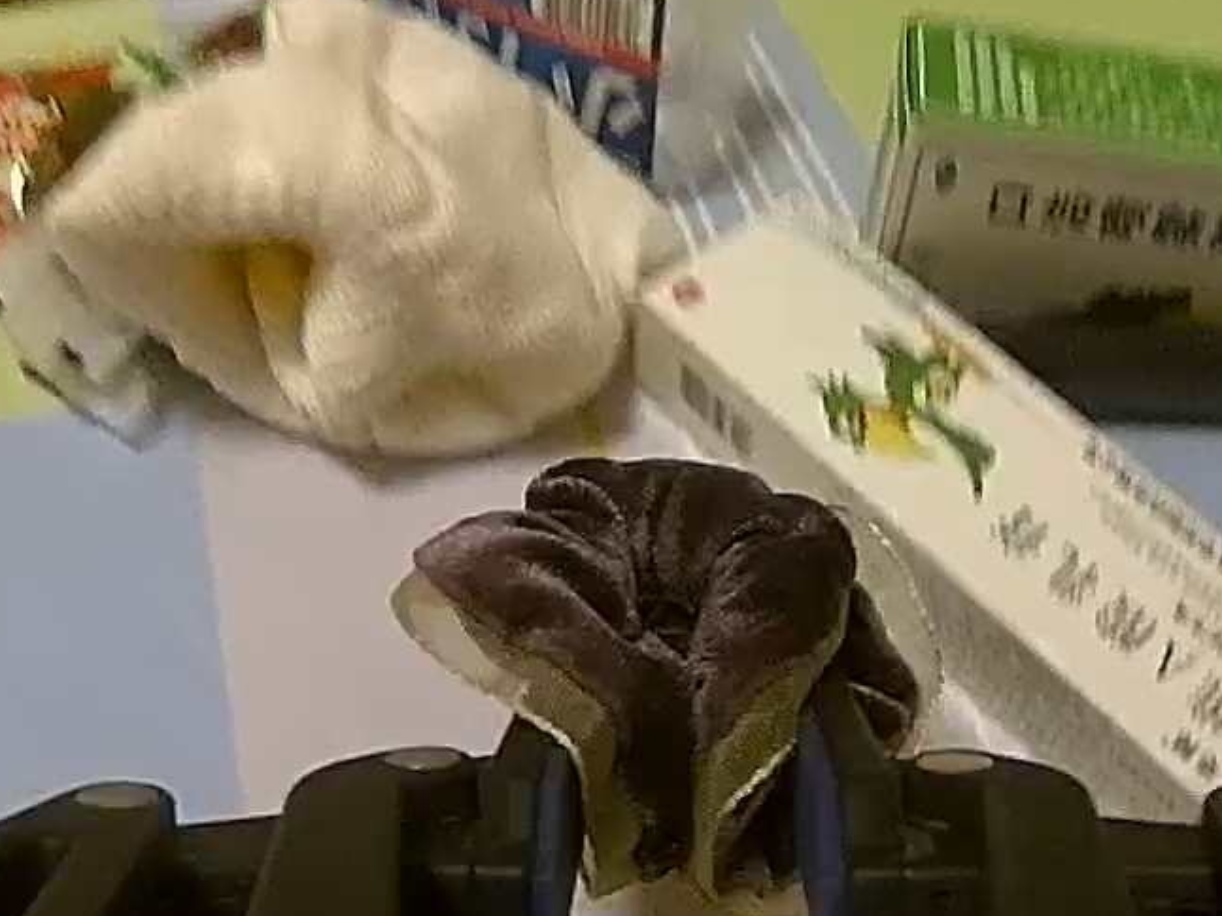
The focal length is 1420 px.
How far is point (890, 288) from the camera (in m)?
0.246
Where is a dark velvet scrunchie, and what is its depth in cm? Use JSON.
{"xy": [660, 595], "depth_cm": 14.3}
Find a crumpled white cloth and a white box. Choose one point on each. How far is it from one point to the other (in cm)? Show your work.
Crumpled white cloth: pixel (357, 237), depth ≈ 20.6 cm
White box: pixel (981, 482), depth ≈ 22.1 cm
Gap across the image ≈ 10.3 cm
Depth gap = 22.1 − 20.6 = 1.5 cm
Total distance = √(gap across the image² + depth gap²) = √(10.3² + 1.5²) = 10.4 cm
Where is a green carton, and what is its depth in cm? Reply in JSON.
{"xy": [1170, 161], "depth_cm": 23.1}
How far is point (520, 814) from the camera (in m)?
0.107
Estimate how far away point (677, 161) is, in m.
0.289
